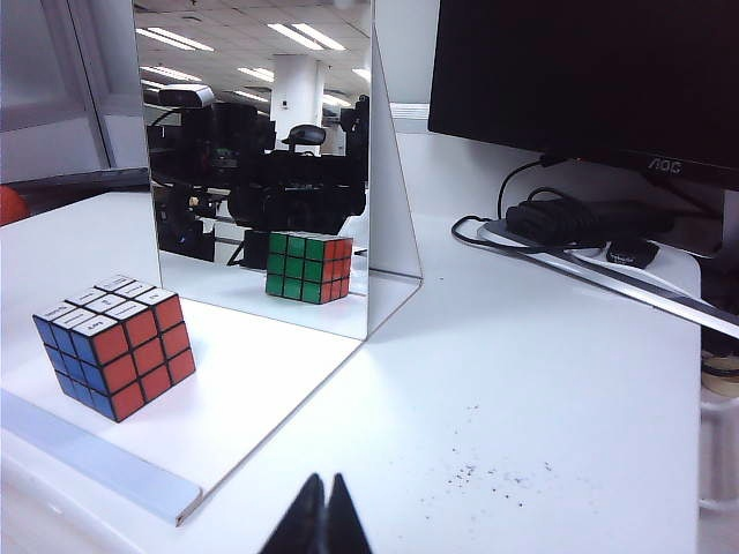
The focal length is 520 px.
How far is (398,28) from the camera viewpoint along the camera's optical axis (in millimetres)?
666

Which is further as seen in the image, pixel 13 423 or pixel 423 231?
pixel 423 231

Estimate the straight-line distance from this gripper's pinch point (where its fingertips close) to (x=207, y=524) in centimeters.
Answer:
16.9

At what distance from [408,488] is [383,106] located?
0.746ft

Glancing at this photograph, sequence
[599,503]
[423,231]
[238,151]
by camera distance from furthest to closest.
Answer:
[423,231] → [238,151] → [599,503]

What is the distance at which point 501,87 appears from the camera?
0.515 meters

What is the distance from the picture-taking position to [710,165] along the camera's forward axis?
15.40 inches

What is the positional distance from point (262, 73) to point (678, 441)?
1.051ft

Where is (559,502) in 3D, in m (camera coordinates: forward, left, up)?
(0.236, -0.082, -0.102)

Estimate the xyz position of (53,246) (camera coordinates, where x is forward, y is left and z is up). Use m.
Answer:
(0.556, 0.340, 0.031)

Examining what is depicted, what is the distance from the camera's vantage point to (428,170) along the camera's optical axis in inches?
26.43

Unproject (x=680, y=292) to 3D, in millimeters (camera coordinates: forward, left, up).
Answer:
(396, -228, -13)

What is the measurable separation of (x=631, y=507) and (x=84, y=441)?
0.900 ft

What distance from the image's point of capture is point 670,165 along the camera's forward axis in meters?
0.408

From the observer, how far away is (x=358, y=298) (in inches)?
15.05

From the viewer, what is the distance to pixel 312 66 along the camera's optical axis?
329mm

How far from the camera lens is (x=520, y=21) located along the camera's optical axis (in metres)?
0.479

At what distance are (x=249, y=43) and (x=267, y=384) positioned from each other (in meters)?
0.216

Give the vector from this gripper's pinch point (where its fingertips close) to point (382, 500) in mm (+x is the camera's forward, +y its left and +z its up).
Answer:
(146, -12, -66)

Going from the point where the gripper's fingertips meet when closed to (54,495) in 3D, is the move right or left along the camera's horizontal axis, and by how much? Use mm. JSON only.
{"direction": "left", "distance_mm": 145}

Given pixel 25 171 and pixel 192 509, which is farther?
pixel 25 171

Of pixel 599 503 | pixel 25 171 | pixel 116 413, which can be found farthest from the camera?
pixel 25 171

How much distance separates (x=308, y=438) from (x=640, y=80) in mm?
367

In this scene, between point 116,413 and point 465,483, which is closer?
point 465,483

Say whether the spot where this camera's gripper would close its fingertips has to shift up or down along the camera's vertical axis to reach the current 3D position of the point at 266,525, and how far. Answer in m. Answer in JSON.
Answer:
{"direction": "down", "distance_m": 0.073}

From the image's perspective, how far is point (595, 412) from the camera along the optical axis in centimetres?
28.8

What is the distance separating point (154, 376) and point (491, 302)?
242 mm
